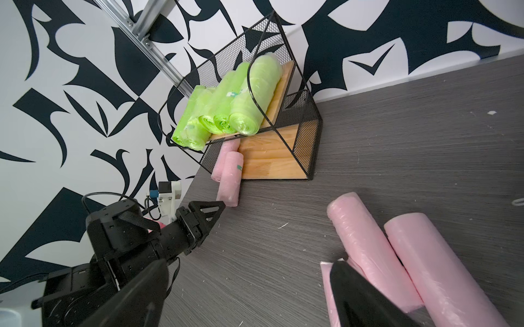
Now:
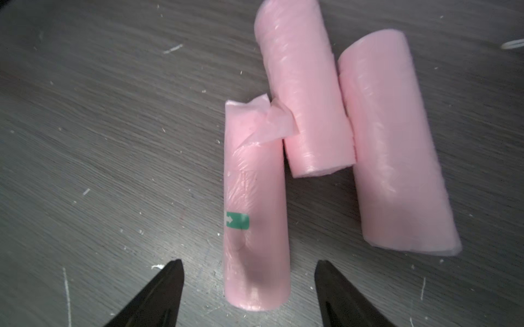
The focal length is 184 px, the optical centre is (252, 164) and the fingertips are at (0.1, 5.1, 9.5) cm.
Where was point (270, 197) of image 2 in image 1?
out of view
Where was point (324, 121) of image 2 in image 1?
[386, 272]
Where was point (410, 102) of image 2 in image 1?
[442, 257]
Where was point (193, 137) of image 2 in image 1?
[303, 282]
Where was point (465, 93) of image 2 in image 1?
[511, 236]
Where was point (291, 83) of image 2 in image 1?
[357, 248]
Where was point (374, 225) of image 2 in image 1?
out of view
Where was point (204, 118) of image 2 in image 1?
[307, 268]
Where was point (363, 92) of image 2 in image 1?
[408, 249]
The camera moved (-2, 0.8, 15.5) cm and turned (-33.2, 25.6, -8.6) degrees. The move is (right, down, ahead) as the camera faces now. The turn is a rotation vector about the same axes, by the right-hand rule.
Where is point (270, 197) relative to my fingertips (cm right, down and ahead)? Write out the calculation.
Match in image 1: out of view, so can't triangulate
Depth ~ 12.6 cm
Right of the camera ~ 1.2 cm
Down from the camera ~ 2.1 cm
From the fingertips = (right, down, depth) - fingertips = (1.2, 2.1, 12.6) - (0.1, 5.1, 9.5) = (1.1, -3.0, 3.1) cm
Would closing now pinch that exact spot? no
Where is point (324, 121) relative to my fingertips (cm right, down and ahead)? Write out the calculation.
Match in image 1: (386, 272)
Lens distortion: small, but non-square pixels can throw off triangulation
Depth ~ 12.6 cm
Right of the camera ~ 5.0 cm
Down from the camera ~ -2.8 cm
From the fingertips = (right, down, depth) - fingertips = (5.0, -2.8, 12.6) - (0.1, 5.1, 9.5) = (4.9, -7.9, 3.1) cm
Would closing now pinch that exact spot? no
